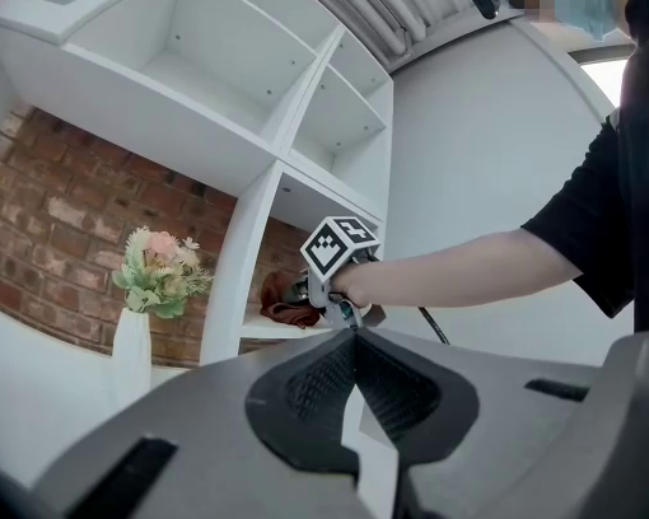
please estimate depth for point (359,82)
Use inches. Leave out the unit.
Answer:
23.0
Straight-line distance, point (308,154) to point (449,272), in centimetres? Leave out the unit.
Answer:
59.1
